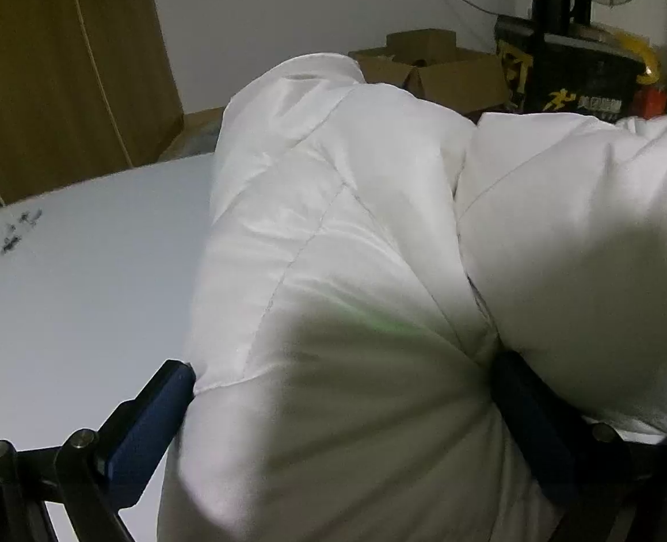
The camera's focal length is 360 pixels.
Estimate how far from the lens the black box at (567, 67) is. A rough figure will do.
around 903 millimeters
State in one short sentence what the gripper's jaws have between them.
A puffy white quilted fabric item is between the gripper's jaws.
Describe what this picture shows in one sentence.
A gripper with two dark jaws holds a puffy white quilted fabric item over a white surface, with an open cardboard box and a black box with yellow markings in the background.
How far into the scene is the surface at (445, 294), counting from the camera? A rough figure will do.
around 108 millimeters
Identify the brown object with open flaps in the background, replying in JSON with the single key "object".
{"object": "cardboard box"}
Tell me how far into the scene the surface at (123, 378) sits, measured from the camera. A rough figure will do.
around 160 millimeters
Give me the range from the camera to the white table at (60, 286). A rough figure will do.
around 213 millimeters
